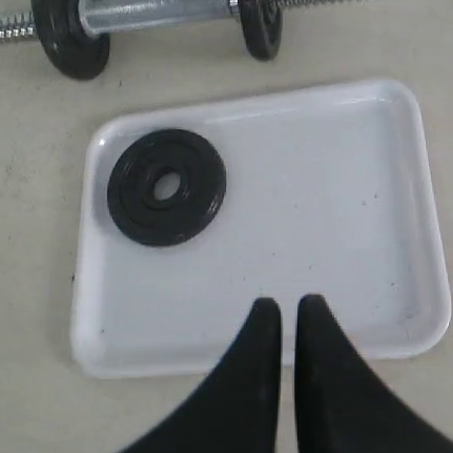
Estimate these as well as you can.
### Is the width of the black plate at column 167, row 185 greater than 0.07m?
Yes

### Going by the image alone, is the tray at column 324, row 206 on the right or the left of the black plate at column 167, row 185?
Right

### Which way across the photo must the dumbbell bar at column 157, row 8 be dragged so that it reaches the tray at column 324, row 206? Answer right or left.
Right

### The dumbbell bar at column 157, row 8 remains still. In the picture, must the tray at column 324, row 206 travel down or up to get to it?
Up

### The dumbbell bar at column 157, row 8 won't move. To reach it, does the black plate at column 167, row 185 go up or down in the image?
Up

